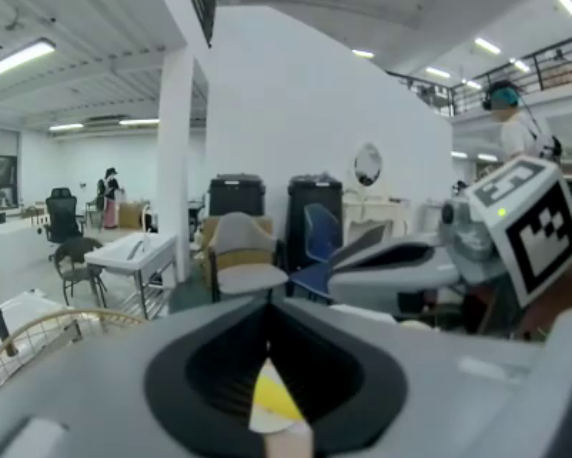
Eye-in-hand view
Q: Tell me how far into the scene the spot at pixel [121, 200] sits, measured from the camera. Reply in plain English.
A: By my estimate, the spot at pixel [121, 200] is 4.27 m from the camera.
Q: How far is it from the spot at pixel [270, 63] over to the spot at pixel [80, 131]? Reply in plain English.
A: The direct distance between the spot at pixel [270, 63] and the spot at pixel [80, 131] works out to 5.17 m.
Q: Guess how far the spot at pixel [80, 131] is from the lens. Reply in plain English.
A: The spot at pixel [80, 131] sits 3.65 m from the camera.
